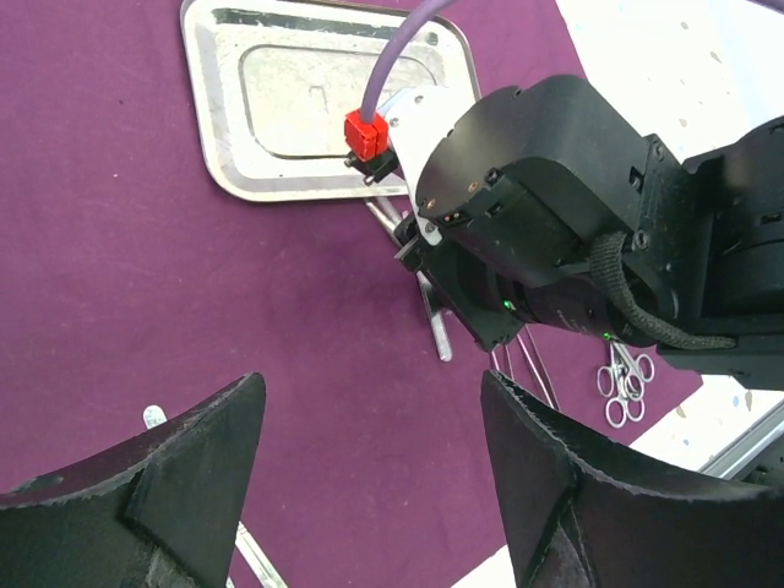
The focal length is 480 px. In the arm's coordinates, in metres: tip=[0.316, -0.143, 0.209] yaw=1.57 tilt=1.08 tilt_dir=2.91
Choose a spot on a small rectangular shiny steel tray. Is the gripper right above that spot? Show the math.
Small rectangular shiny steel tray: pixel (278, 67)
Going straight down, the gripper lands at: (268, 384)
Offset right in the image ≈ -0.007 m, ignoring height (the point only appears right of the landing spot because of the viewpoint)
Offset up in the image ≈ 0.239 m
Image right, in the arm's axes = (cos(yaw), sin(yaw)) = (cos(1.57), sin(1.57)) = (0.001, 1.000)
Image up, in the arm's axes = (-sin(yaw), cos(yaw)) = (-1.000, 0.001)
Move = offset right * image right + offset up * image up = -0.007 * (0.001, 1.000) + 0.239 * (-1.000, 0.001) = (-0.239, -0.007) m
New position = tip + move = (0.316, -0.143) + (-0.239, -0.007) = (0.077, -0.150) m
Length of the move = sqrt((-0.239)^2 + (-0.007)^2) = 0.239 m
Lined up (within 0.02 m)? 0.239 >= 0.02, so no
